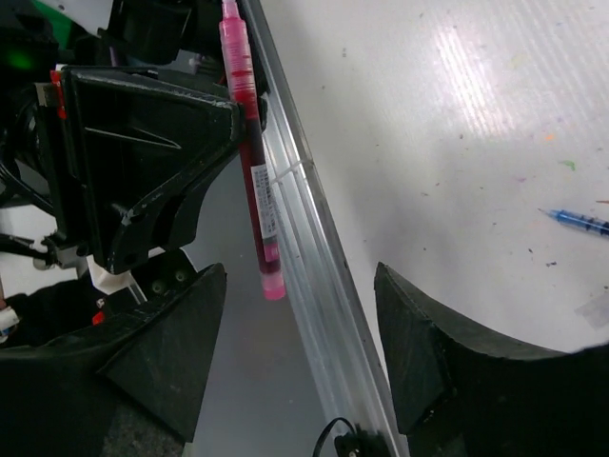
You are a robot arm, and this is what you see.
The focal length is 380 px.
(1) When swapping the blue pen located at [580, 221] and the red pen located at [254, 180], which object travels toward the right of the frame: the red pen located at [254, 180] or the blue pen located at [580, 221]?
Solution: the red pen
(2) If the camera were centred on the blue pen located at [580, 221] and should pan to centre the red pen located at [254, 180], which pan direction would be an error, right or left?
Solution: right
